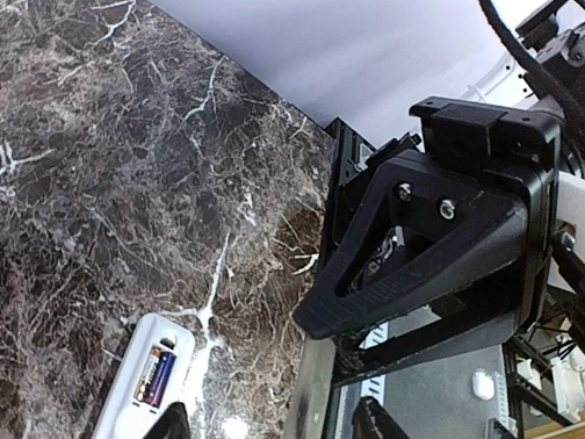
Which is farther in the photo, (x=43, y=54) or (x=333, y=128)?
(x=333, y=128)

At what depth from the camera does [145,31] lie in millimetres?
495

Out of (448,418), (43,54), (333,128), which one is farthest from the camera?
(333,128)

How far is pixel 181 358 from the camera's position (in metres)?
0.288

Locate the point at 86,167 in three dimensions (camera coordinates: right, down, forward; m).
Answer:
(-0.191, -0.047, 0.334)

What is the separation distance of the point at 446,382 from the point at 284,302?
0.308 meters

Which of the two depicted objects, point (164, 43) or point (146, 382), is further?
point (164, 43)

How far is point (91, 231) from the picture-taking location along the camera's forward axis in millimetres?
307

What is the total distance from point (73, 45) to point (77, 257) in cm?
27.4

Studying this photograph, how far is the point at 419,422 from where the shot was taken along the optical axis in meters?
0.450

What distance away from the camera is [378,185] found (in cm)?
15.2

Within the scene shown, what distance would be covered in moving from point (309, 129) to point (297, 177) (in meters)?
0.129

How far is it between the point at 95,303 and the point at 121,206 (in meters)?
0.098

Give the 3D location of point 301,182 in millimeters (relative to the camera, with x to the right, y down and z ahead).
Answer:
(12, -50, 542)

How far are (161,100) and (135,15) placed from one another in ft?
0.586

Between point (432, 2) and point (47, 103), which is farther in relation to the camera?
point (432, 2)

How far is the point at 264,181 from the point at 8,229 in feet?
1.001

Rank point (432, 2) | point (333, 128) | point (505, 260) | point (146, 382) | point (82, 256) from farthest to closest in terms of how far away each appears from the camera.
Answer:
point (333, 128), point (432, 2), point (82, 256), point (146, 382), point (505, 260)

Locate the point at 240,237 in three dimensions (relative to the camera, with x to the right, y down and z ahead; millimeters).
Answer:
(-55, 19, 420)

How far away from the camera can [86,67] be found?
1.283ft

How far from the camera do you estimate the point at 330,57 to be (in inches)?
25.82

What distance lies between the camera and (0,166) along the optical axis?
27.3cm

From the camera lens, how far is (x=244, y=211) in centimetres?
44.3
